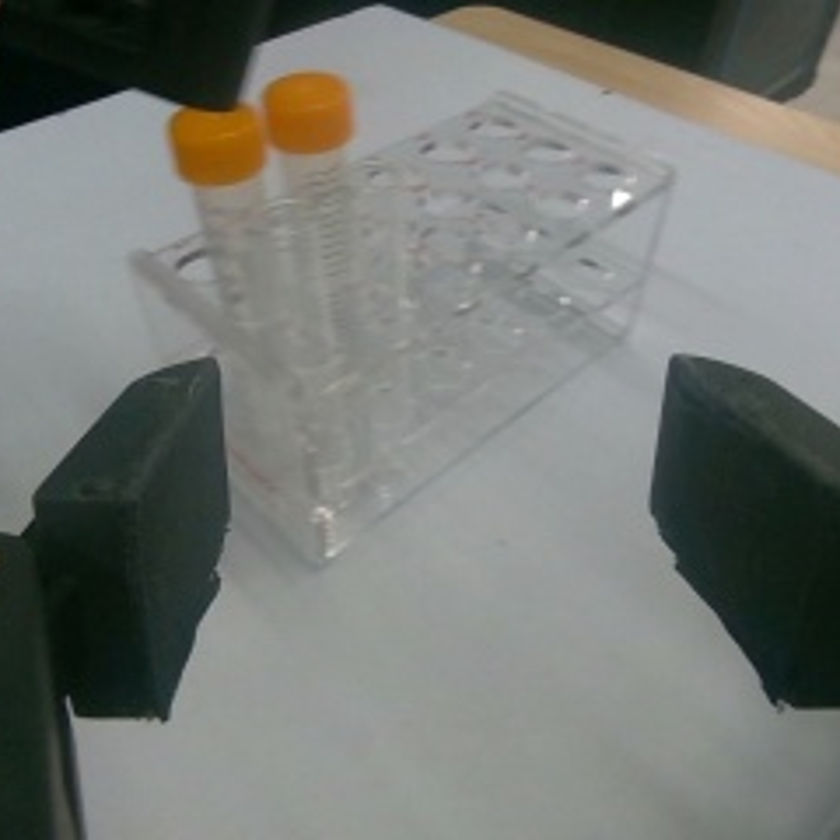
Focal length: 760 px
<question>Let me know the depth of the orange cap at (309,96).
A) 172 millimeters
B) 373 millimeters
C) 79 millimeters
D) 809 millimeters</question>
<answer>A</answer>
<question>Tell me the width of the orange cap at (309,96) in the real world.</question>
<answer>19 millimeters</answer>
